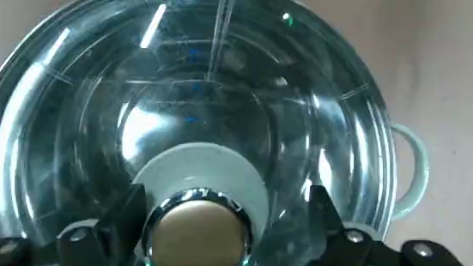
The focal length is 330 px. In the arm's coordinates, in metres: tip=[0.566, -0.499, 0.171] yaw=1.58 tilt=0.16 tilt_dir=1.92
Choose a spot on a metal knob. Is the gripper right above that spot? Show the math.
Metal knob: pixel (198, 237)
Spot straight below the gripper: (228, 195)
Gap right in the picture ≈ -0.014 m
Gap up in the picture ≈ -0.007 m
Picture right, in the arm's axes = (cos(yaw), sin(yaw)) = (cos(1.58), sin(1.58)) = (-0.009, 1.000)
Picture up, in the arm's axes = (-sin(yaw), cos(yaw)) = (-1.000, -0.009)
Move = gap right × picture right + gap up × picture up = -0.014 × (-0.009, 1.000) + (-0.007) × (-1.000, -0.009) = (0.007, -0.014) m
New position = tip + move = (0.566, -0.499) + (0.007, -0.014) = (0.573, -0.513) m
Length of the move = √(0.007² + (-0.014)²) = 0.016 m
Lined up (within 0.02 m)? 0.016 < 0.02, so yes
